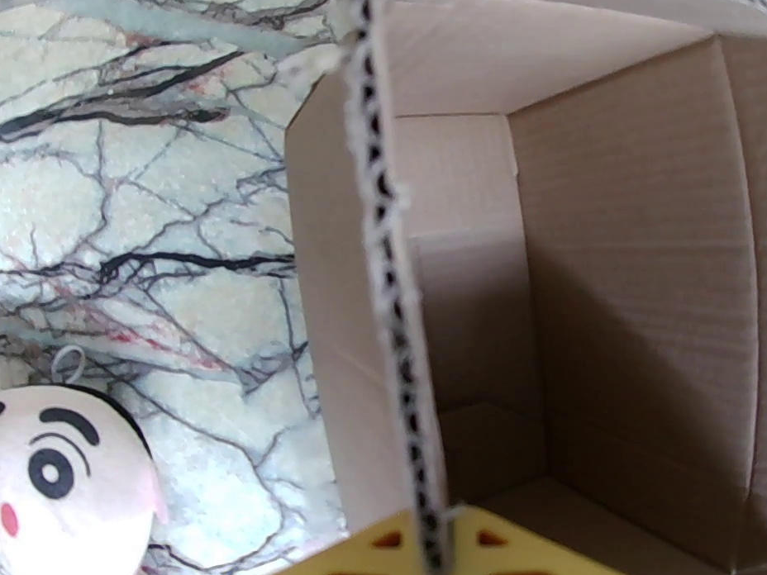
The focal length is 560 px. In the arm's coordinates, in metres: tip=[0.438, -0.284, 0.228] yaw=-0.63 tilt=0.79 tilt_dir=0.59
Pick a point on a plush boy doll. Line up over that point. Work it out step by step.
Plush boy doll: pixel (50, 479)
Going straight down, the gripper lands at: (285, 436)
Error right in the picture ~ -0.109 m
Error up in the picture ~ -0.020 m
Picture right, in the arm's axes = (cos(yaw), sin(yaw)) = (cos(-0.63), sin(-0.63)) = (0.808, -0.589)
Picture up, in the arm's axes = (-sin(yaw), cos(yaw)) = (0.589, 0.808)
Move = error right * picture right + error up * picture up = -0.109 * (0.808, -0.589) + (-0.020) * (0.589, 0.808) = (-0.100, 0.048) m
New position = tip + move = (0.438, -0.284) + (-0.100, 0.048) = (0.338, -0.236) m
Length of the move = sqrt((-0.100)**2 + 0.048**2) = 0.111 m
Lined up before the move (within 0.02 m)? 0.111 >= 0.02, so no
